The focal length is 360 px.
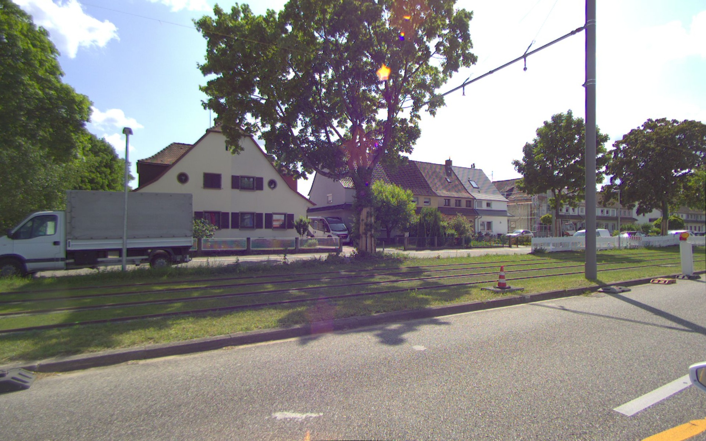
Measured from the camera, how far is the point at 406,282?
1026 cm

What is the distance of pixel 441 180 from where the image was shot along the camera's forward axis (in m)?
47.2

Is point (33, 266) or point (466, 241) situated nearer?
point (33, 266)

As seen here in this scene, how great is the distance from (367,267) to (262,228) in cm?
1704

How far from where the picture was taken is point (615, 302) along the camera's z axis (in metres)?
7.51

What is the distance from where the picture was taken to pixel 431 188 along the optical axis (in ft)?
146

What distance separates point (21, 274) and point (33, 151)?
340 inches

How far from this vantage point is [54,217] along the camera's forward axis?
38.2 ft

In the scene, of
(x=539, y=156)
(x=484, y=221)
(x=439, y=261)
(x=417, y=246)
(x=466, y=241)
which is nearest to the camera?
(x=439, y=261)

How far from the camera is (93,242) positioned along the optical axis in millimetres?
12062

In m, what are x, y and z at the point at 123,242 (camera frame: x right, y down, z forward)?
(-7.99, 0.63, 12.47)

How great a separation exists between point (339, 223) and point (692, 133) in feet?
105

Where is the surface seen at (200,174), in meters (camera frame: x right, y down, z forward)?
(-11.40, -3.46, 26.71)

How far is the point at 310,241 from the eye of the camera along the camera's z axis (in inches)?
1140

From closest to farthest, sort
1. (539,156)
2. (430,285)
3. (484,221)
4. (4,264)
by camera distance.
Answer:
1. (430,285)
2. (4,264)
3. (539,156)
4. (484,221)

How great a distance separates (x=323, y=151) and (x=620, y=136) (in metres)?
34.5

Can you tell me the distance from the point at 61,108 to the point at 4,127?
1558 mm

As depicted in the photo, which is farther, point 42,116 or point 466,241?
point 466,241

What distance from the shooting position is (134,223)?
41.5 ft

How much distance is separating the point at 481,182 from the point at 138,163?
42191mm

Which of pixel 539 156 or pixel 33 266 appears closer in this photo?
pixel 33 266

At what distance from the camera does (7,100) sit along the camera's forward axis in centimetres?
1223

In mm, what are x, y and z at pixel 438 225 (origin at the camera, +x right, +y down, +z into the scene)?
(7063, 208, 30785)
